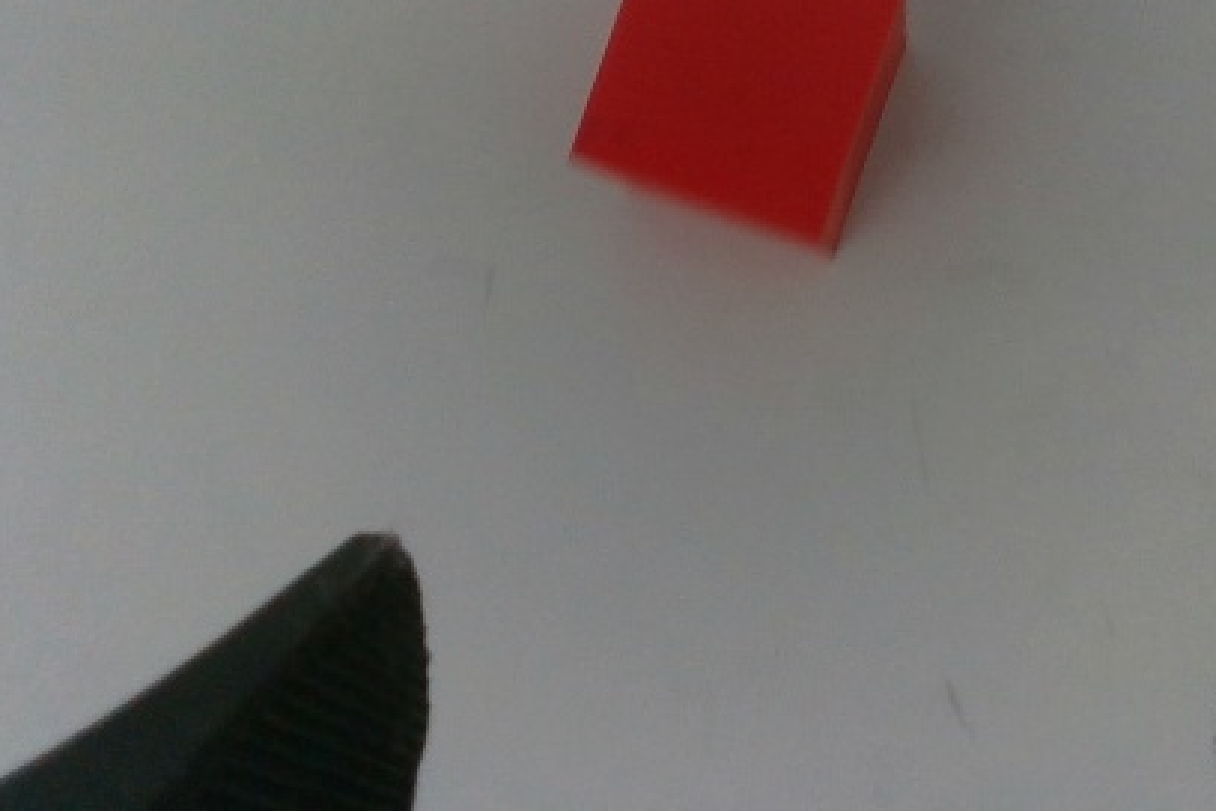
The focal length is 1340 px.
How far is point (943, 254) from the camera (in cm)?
29.6
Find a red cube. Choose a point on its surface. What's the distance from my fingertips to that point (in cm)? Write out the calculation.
Where the fingertips would meet: pixel (814, 643), depth ~ 11.9 cm
Red cube: pixel (755, 49), depth ~ 25.4 cm
Ahead = object depth - fingertip depth = 25.4 - 11.9 = 13.5 cm
Right of the fingertips ~ -0.3 cm
Down from the fingertips ~ -7.6 cm
Distance = sqrt(ahead**2 + right**2 + down**2) = sqrt(13.5**2 + (-0.3)**2 + (-7.6)**2) = 15.5 cm
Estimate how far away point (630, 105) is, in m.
0.256
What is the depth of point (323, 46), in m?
0.315
